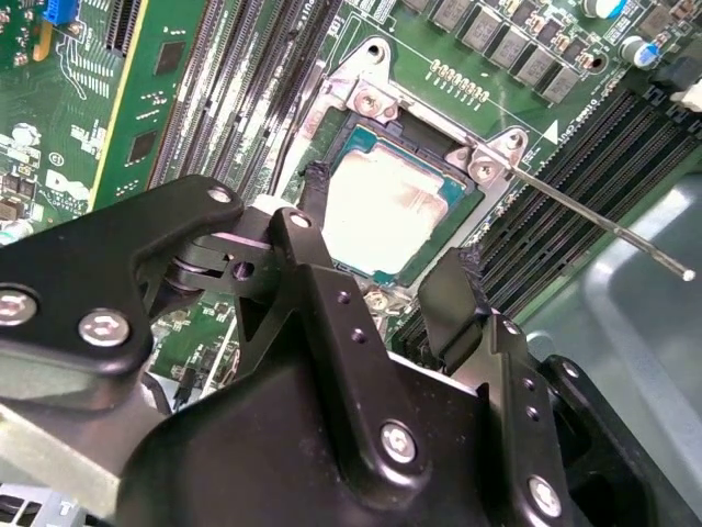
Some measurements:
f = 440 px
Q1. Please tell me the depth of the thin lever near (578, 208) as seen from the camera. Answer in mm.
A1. Maybe 117 mm.

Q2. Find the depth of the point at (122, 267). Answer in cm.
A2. It's 7.2 cm away.

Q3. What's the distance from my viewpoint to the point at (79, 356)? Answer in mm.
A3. Maybe 56 mm.

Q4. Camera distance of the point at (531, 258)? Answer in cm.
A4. Somewhere near 17.5 cm.

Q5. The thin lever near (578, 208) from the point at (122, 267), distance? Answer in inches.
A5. It comes to 4.3 in.

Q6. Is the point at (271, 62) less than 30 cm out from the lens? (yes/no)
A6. yes

